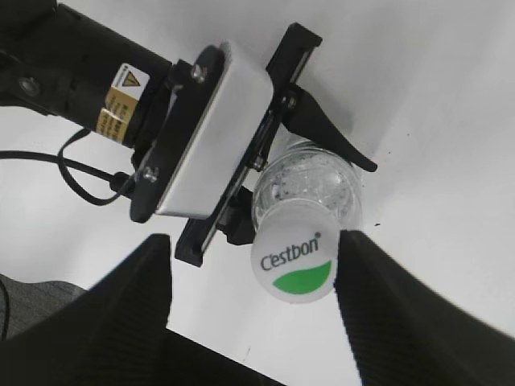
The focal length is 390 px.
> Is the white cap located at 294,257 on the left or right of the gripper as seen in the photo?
right
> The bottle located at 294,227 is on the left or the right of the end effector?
right
